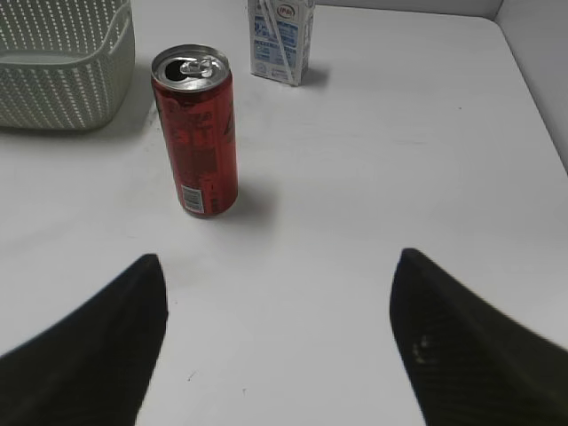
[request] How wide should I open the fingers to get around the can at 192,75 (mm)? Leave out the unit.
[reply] 52
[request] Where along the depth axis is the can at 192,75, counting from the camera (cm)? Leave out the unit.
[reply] 29.0
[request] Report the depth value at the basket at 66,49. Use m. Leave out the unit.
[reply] 0.521
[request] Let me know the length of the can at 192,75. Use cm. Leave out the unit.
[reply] 14.2
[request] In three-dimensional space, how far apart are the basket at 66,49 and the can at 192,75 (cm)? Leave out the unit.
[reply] 31.9
